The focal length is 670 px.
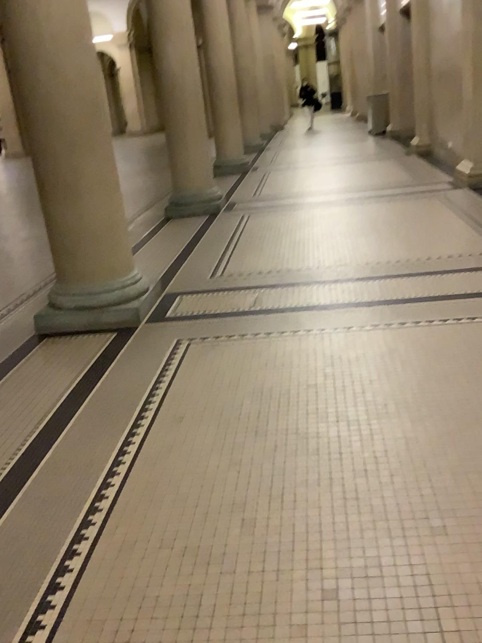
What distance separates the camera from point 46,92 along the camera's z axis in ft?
13.8

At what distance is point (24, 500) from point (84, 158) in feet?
8.04

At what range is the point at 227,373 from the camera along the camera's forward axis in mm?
3520

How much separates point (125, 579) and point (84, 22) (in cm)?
341

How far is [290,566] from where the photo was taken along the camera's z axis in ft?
6.78

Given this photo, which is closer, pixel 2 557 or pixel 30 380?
pixel 2 557

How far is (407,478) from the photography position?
7.97 ft

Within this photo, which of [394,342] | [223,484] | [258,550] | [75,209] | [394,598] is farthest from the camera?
[75,209]

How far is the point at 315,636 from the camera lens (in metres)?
1.80

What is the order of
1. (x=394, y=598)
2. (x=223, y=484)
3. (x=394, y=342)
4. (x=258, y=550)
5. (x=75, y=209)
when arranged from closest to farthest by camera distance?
1. (x=394, y=598)
2. (x=258, y=550)
3. (x=223, y=484)
4. (x=394, y=342)
5. (x=75, y=209)

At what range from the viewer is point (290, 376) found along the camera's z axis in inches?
134

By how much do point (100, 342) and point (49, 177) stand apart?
116 cm

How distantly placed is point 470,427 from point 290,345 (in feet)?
4.32

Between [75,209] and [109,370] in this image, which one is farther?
[75,209]

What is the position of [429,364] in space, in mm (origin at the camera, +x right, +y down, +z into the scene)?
(947, 215, 3353)

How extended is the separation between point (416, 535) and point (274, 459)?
71 centimetres

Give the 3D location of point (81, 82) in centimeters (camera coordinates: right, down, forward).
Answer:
(-100, -149, 421)

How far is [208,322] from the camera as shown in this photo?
433 cm

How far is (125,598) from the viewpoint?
2023mm

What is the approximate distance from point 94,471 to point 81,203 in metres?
2.22

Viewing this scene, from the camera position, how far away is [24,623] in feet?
6.47

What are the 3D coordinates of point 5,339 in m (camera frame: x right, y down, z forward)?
(-1.54, 0.11, 4.47)
